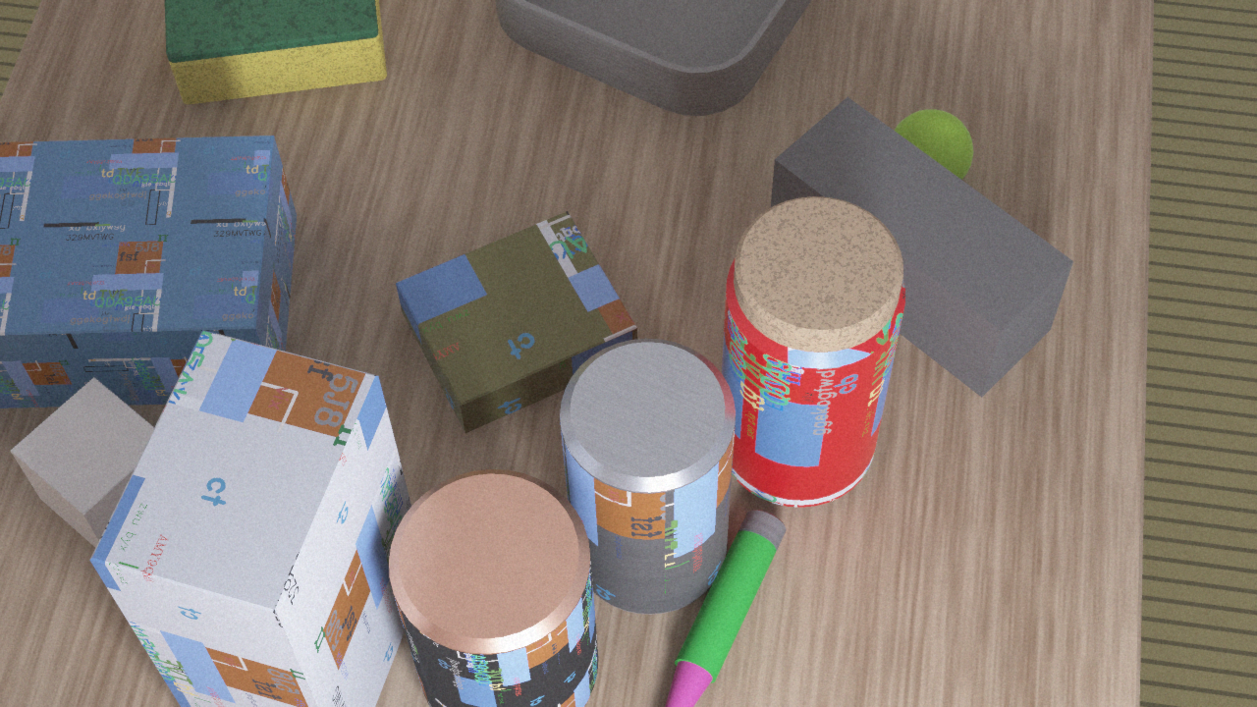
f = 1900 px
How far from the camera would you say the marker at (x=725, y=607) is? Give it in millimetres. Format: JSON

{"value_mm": 780}

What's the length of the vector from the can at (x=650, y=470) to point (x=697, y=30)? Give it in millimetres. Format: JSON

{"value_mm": 333}

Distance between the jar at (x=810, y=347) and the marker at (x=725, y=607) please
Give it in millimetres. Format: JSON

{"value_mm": 132}

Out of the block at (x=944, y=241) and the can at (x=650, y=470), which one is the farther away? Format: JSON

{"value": "block"}

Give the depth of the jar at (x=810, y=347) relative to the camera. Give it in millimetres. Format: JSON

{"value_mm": 707}

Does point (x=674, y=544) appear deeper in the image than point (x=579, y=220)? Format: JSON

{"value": false}

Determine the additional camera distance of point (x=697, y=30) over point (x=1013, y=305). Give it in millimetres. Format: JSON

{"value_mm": 150}

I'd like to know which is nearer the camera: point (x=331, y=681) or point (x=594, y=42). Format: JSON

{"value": "point (x=331, y=681)"}

